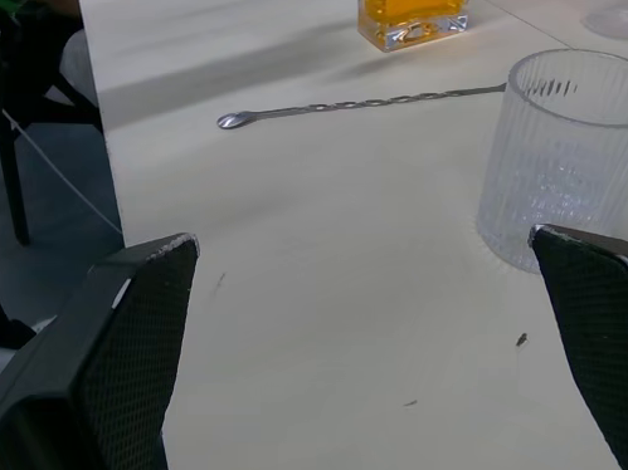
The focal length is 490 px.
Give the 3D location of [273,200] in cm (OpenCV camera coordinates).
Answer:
(-2.4, -2.2, 30.2)

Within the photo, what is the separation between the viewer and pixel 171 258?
8.5cm

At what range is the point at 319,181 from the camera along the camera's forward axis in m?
0.312

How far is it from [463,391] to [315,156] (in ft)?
0.583

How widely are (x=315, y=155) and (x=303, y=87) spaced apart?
0.090 m

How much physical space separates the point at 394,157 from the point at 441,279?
10.1cm

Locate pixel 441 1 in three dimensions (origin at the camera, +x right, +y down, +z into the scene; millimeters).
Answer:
(107, -197, 405)

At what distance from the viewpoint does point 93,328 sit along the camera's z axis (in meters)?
0.064

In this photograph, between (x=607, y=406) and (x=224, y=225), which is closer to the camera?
(x=607, y=406)

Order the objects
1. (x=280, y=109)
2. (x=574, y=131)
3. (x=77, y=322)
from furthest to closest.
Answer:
(x=280, y=109), (x=574, y=131), (x=77, y=322)

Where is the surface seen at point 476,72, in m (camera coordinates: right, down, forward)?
(0.131, -0.132, 0.392)

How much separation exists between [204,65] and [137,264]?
393 millimetres

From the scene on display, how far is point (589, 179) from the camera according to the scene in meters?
0.203

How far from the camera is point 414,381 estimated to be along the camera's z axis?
218 mm

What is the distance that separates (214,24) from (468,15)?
0.250 metres

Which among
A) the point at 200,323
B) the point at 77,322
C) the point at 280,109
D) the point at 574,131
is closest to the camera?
the point at 77,322

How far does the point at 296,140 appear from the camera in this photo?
0.343 m

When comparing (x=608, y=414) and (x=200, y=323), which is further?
(x=200, y=323)

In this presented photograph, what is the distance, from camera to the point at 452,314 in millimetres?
241

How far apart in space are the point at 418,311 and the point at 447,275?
28mm

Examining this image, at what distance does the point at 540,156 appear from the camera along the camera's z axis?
0.210 meters

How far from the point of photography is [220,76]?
0.413 meters
